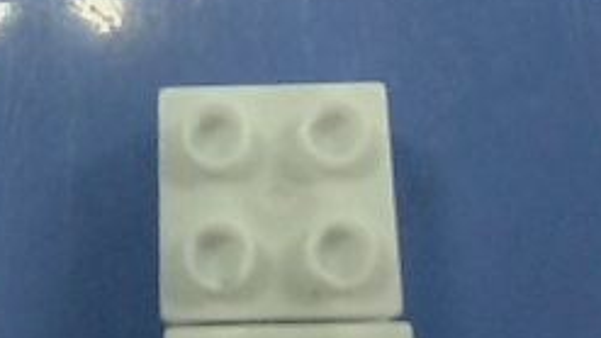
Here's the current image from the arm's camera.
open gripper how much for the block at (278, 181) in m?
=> 0.032
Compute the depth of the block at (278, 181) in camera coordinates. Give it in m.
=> 0.155
